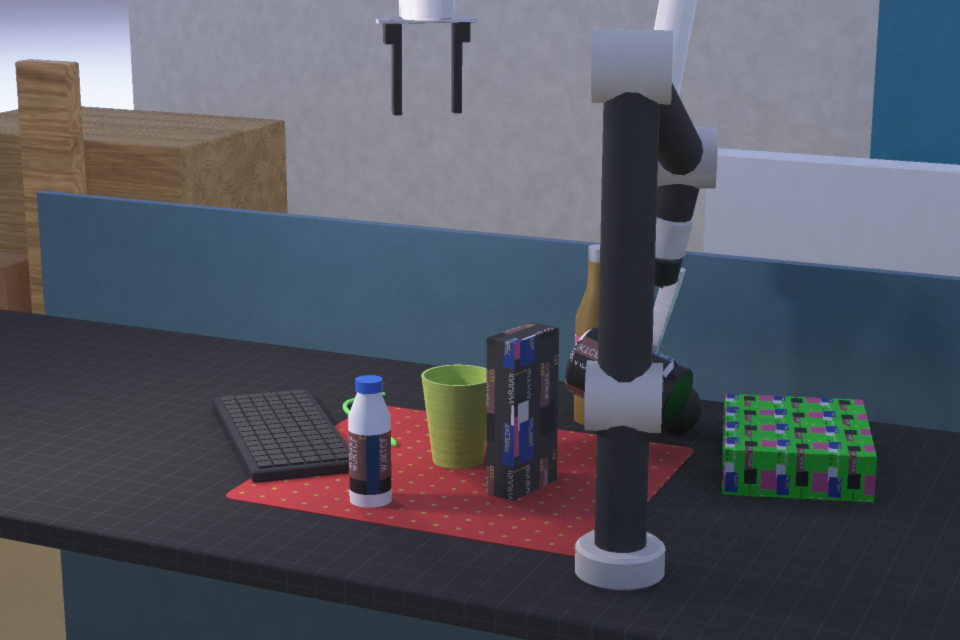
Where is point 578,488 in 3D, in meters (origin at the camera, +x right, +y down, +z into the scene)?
(0.115, 0.196, 1.985)

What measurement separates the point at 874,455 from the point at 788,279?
20.93 inches

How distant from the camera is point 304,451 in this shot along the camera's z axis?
2.06 m

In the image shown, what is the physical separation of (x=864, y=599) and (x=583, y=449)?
1.667 ft

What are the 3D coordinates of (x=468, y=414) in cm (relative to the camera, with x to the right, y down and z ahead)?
(-1.4, 11.2, 202.3)

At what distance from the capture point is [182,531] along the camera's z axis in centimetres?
185.9

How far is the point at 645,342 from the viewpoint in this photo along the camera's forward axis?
65.61 inches

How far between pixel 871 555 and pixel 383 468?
54.1 centimetres

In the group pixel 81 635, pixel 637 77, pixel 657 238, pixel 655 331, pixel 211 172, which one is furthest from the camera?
pixel 211 172

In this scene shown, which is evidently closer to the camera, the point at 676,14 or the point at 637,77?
the point at 637,77

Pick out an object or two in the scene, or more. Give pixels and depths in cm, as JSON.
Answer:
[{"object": "bottle", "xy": [369, 445], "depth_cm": 190.5}, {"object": "cup", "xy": [456, 414], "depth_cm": 202.1}]

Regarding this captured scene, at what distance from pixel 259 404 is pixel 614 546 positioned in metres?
0.68

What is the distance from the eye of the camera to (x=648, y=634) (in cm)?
161.4

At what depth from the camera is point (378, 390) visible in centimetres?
190.3

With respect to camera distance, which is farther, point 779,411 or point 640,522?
point 779,411

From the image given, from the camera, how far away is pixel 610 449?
66.50 inches

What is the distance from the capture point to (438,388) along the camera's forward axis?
6.611 feet

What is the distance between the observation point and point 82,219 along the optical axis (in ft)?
9.51
